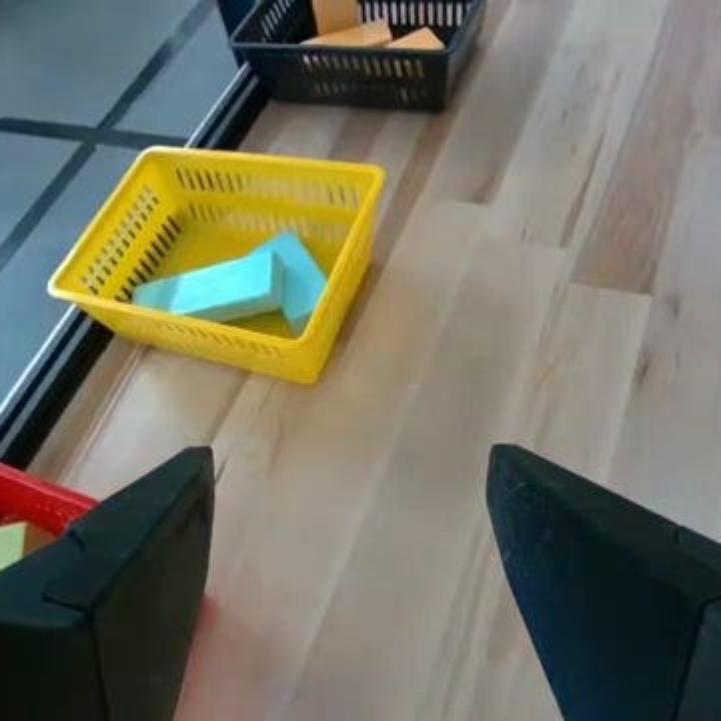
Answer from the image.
(1) How far away along the pointing direction is the yellow bin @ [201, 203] from the gripper fingertips? Roughly is fine.
Solution: approx. 31 cm
(2) Give the depth of the yellow-green block @ [1, 543] relative to the camera. Roughly is fine.
Solution: approx. 29 cm
(3) I want to point straight at the yellow bin. In my camera view, up or down?
Solution: up
(4) Give the two-axis move, ignoring depth, that centers the gripper on the yellow-green block @ [1, 543]. Roughly is fine.
Solution: left: 15 cm and down: 12 cm
